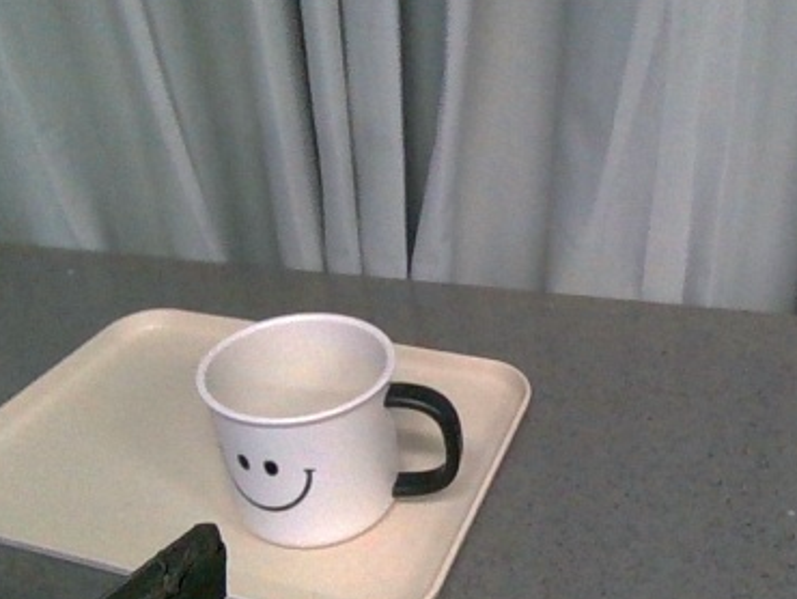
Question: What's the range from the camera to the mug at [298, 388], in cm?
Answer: Approximately 45.4 cm.

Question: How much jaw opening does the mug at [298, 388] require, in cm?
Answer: It's about 10.0 cm across.

